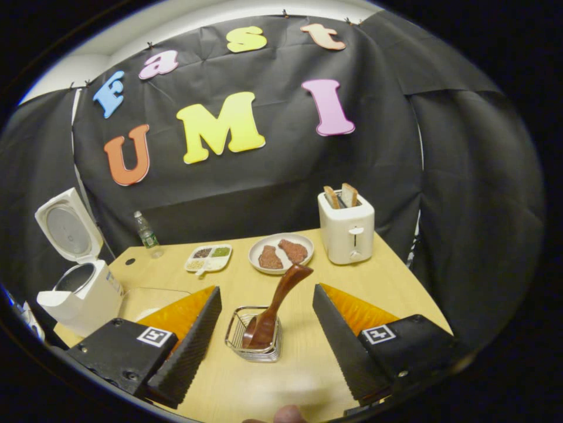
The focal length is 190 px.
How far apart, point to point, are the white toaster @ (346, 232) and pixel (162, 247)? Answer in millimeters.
Somewhere around 776 mm.
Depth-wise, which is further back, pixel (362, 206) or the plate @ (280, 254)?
The more distant is the plate @ (280, 254).
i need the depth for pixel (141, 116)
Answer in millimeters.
Looks like 601 mm.
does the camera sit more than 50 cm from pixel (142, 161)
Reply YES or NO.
YES.
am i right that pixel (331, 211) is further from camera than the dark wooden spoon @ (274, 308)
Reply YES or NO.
YES.
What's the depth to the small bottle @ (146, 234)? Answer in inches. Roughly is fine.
I'd estimate 23 in.
